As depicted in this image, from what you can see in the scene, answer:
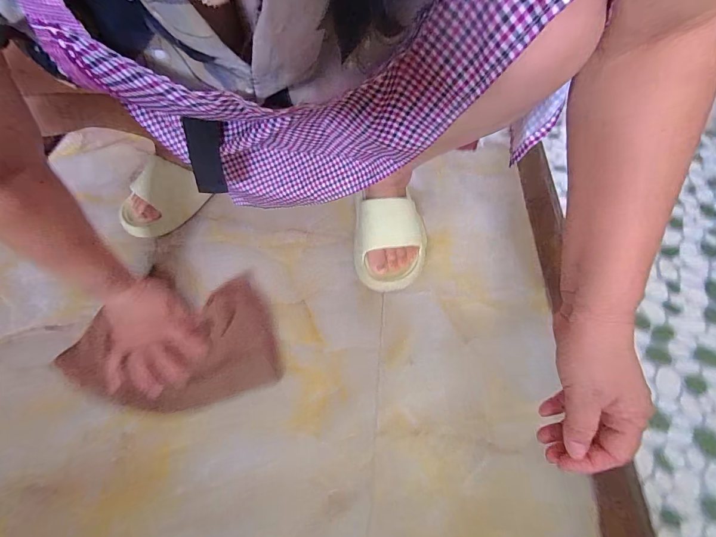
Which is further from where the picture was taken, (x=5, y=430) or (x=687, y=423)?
(x=5, y=430)

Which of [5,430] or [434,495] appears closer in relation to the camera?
[434,495]

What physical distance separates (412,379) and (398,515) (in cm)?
14.8

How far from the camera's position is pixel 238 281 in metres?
0.526

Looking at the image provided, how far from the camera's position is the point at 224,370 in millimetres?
453

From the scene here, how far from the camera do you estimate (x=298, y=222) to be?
59.1cm

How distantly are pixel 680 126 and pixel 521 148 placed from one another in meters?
0.111

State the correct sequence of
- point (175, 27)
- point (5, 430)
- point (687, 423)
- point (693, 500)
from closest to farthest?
point (175, 27)
point (693, 500)
point (687, 423)
point (5, 430)

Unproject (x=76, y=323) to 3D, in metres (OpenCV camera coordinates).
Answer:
(-0.406, 0.079, 0.502)

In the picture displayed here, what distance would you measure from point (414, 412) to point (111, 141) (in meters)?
0.777

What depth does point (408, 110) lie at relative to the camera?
26.8 cm

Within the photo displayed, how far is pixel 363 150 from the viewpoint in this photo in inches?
12.73

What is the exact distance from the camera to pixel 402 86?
0.255 metres

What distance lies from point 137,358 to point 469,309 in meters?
0.452

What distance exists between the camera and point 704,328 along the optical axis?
39.8 cm

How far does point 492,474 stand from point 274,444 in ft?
0.824

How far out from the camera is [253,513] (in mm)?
378

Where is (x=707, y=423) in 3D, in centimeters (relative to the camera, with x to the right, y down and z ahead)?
(35.0, 15.5, 34.9)

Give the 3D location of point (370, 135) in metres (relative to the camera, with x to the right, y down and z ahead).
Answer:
(0.011, -0.110, 0.288)

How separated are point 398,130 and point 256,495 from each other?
0.405 metres

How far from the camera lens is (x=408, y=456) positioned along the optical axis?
40.8 cm

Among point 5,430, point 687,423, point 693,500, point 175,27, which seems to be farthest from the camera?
point 5,430

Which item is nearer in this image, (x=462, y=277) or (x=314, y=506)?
(x=314, y=506)
